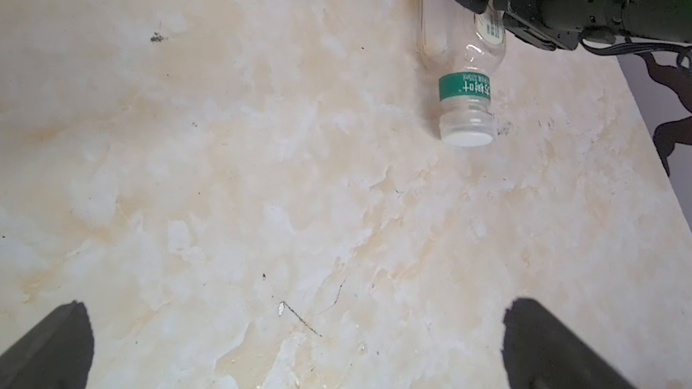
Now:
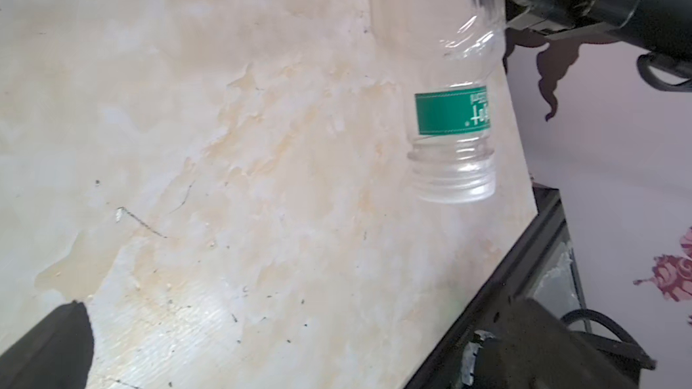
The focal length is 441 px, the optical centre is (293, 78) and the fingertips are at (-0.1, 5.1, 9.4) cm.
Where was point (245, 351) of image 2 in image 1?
out of view
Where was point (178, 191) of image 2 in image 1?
[330, 290]
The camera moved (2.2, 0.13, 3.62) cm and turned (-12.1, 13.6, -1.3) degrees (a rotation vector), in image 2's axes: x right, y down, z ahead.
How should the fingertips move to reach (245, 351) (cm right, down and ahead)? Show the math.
In image 1: out of view, so can't triangulate
Estimated depth ≈ 29.1 cm
Right of the camera ≈ -3.2 cm
Down from the camera ≈ 17.0 cm
From the fingertips = (right, down, depth) - fingertips = (-3.2, 17.0, 29.1) - (-0.1, 5.1, 9.4) = (-3.1, 11.9, 19.7) cm
Between the fingers? no
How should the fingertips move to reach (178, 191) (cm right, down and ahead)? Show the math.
In image 1: (330, 290)
Lens distortion: small
With the camera's turn undone = (330, 290) rotated by (12.1, -13.6, 1.3) degrees = (222, 185)
Disparity in x = 222 - 178 = 44 px
Pixels from centre = 222 - 293 = -71 px
Depth = (focal length * move right - pixels from centre * move ahead) / disparity = (441 * 2.2 - (-71) * 3.62) / 44 = (970.2 - (-257.02)) / 44 = 1227.22 / 44 = 27.9 cm
Right of the camera ≈ -7.3 cm
Down from the camera ≈ 6.8 cm
From the fingertips = (right, down, depth) - fingertips = (-7.3, 6.8, 27.9) - (-0.1, 5.1, 9.4) = (-7.2, 1.7, 18.5) cm
Between the fingers? no
